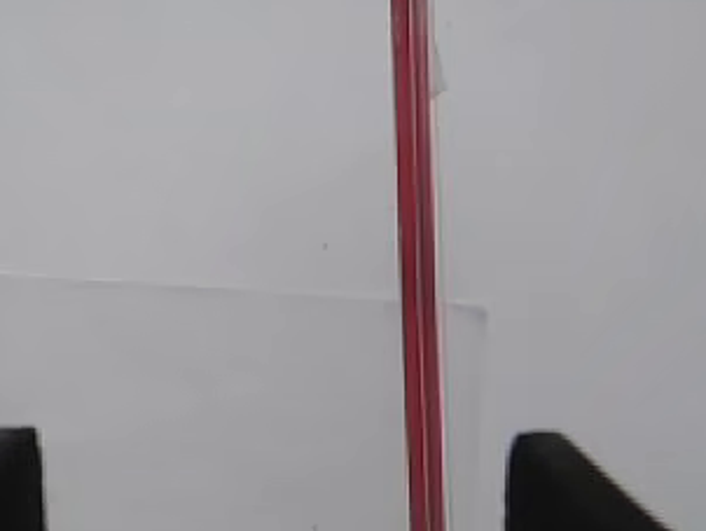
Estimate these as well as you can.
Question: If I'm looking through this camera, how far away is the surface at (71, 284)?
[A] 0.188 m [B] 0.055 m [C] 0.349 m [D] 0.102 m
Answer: [C]

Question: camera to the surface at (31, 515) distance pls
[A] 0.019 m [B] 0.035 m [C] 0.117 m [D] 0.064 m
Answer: [C]

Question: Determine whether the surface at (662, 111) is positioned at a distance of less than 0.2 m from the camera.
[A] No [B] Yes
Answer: [A]

